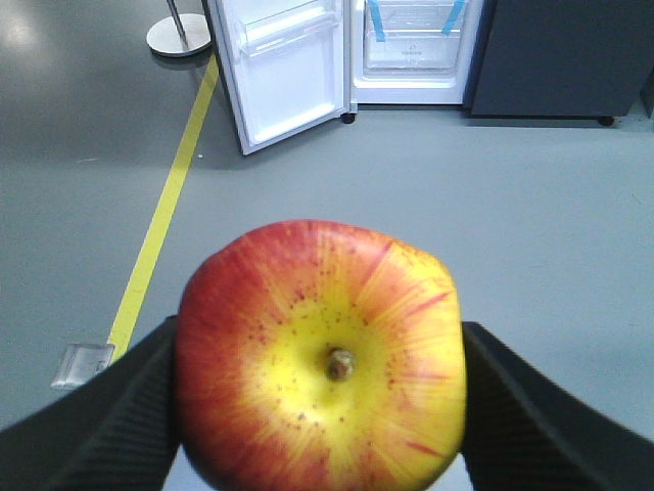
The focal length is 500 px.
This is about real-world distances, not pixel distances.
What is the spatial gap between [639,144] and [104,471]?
1794 millimetres

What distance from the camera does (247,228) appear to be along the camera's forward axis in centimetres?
141.4

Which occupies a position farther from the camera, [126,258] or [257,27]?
[126,258]

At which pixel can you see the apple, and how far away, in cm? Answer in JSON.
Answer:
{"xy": [322, 327], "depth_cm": 10.7}

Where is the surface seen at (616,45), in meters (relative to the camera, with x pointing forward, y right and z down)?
(1.378, 0.791, -0.503)

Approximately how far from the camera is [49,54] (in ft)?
6.61

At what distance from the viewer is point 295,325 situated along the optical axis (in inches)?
4.17

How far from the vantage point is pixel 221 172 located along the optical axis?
5.111 ft

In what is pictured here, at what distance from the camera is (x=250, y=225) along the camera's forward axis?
143.7 cm

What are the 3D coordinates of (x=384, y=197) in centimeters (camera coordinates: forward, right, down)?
(146.0, 17.2, -9.4)

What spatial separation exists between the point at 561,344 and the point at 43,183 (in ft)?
5.00

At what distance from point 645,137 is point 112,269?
160.9 centimetres

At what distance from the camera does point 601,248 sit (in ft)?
4.32

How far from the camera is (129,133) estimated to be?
169.3 centimetres

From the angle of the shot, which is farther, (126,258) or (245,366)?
(126,258)

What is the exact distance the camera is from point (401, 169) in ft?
5.00

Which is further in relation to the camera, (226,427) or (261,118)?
(261,118)

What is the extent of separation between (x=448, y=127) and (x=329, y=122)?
1.265 feet
